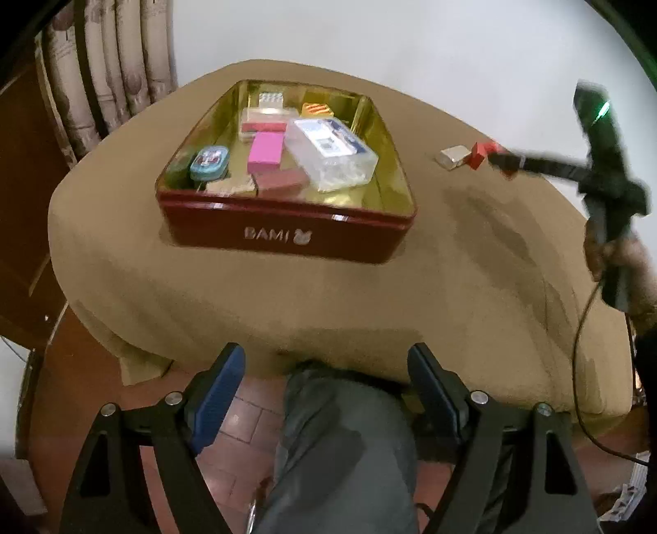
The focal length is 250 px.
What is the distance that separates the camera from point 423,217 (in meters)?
0.24

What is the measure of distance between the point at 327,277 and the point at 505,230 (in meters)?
0.26

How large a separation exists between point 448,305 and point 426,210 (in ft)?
0.35

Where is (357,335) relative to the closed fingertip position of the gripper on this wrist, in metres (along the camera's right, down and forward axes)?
(0.021, 0.004, 0.040)

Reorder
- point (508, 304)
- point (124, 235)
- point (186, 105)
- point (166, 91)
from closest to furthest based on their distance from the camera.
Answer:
point (124, 235) < point (508, 304) < point (186, 105) < point (166, 91)

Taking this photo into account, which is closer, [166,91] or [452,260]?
[452,260]

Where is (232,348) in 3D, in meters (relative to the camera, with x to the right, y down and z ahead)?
(-0.035, 0.026, 0.087)

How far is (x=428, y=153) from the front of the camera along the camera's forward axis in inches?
12.45

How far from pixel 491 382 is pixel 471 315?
63 millimetres

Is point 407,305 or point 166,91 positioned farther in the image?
point 166,91

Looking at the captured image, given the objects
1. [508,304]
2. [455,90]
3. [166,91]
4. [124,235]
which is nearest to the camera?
[124,235]

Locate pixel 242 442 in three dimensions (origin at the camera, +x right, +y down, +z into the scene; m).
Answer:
(-0.232, 0.442, 0.555)

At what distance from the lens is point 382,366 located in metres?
0.17

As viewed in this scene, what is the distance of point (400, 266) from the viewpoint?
0.674 feet

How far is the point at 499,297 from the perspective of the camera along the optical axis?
213mm

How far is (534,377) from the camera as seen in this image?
17.8 centimetres

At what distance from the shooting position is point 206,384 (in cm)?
7.0

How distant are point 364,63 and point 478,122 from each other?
1.003ft

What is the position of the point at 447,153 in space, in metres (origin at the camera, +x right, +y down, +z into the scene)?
(0.175, -0.183, 0.306)

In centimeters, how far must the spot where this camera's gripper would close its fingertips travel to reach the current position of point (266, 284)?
6.9

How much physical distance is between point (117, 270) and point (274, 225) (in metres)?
0.15

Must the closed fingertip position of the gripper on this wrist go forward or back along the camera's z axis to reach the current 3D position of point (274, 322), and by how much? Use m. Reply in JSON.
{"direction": "forward", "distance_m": 0.034}

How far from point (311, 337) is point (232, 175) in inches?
6.95

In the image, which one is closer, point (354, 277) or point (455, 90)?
point (354, 277)

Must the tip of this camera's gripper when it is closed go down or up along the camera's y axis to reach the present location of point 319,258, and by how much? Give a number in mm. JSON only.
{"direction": "up", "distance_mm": 51}

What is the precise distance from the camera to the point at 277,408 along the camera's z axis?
62.0 cm

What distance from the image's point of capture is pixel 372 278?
194 millimetres
